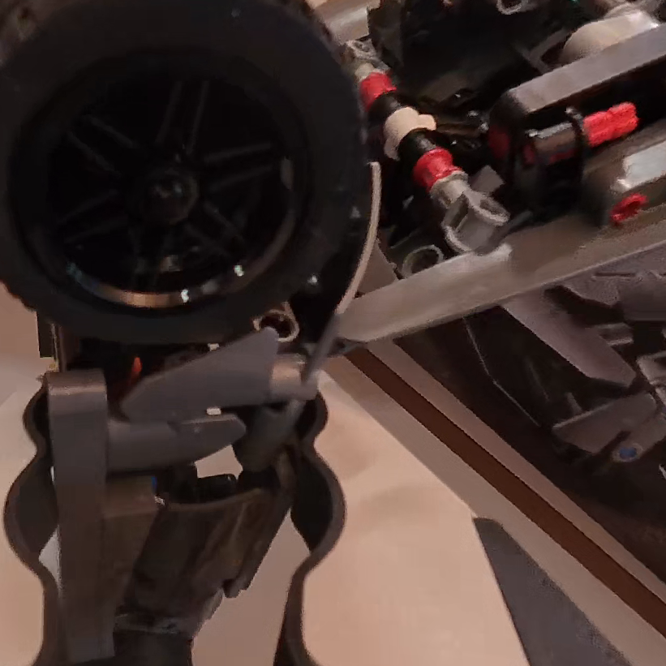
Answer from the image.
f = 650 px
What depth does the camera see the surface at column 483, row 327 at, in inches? Looking through the camera, the surface at column 483, row 327 is about 16.3 inches away.
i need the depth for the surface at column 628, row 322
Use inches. The distance from the camera to the surface at column 628, row 322 is 14.1 inches.
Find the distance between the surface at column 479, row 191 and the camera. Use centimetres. From the lens, the surface at column 479, row 191 is about 11.4 centimetres away.
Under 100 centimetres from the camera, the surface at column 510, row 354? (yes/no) Yes
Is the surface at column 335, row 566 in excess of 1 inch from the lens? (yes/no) Yes
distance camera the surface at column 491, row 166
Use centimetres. The camera is separated from the surface at column 491, row 166 by 11.5 centimetres.
